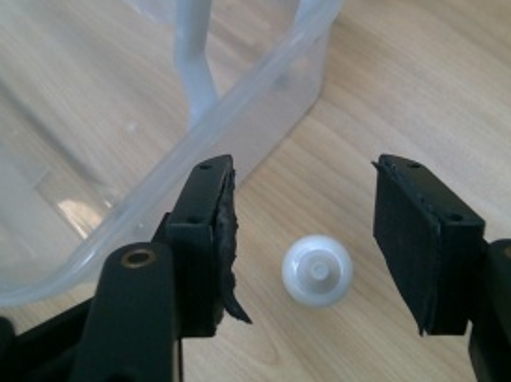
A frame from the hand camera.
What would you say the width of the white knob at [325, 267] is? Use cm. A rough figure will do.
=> 3
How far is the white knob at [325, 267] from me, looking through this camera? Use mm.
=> 168
